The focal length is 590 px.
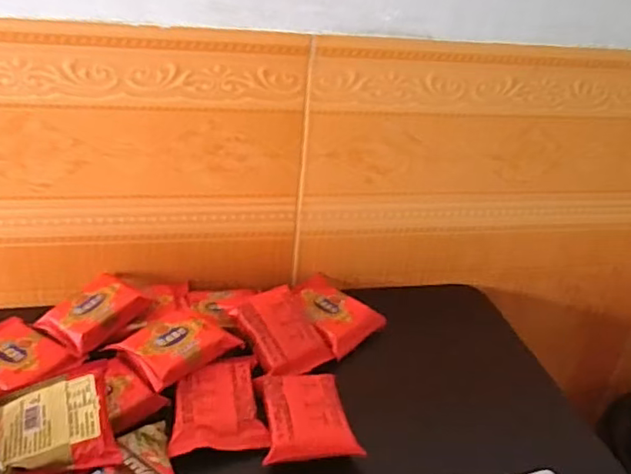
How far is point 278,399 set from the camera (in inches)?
17.35

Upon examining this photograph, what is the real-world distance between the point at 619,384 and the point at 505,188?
13.81 inches

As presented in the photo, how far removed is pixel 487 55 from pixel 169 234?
328mm

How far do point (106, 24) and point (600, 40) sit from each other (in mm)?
426

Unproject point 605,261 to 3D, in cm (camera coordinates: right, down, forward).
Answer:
(33.8, 2.8, 68.8)

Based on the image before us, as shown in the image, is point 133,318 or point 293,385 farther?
point 133,318

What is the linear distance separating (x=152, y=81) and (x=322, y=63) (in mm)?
140

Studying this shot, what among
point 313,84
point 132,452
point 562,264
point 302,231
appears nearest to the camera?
point 132,452

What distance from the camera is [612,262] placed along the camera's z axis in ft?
2.264

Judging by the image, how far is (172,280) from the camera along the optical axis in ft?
1.867

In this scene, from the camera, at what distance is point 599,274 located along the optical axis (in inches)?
27.31

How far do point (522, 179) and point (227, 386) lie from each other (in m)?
0.352

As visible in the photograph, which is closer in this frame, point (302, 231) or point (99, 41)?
point (99, 41)

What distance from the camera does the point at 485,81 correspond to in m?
0.533

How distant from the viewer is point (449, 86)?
52.6cm

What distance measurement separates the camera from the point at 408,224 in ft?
1.938

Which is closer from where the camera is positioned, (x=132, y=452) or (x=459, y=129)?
(x=132, y=452)

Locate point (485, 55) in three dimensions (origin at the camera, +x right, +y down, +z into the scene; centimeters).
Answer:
(15.0, -16.0, 52.1)

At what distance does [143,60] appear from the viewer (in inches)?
18.26

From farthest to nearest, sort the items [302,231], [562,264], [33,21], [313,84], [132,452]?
[562,264] → [302,231] → [313,84] → [33,21] → [132,452]

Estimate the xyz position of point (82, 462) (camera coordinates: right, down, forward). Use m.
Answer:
(-0.145, 0.141, 0.369)

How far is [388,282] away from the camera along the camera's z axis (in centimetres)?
62.8

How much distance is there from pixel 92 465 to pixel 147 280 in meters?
0.221
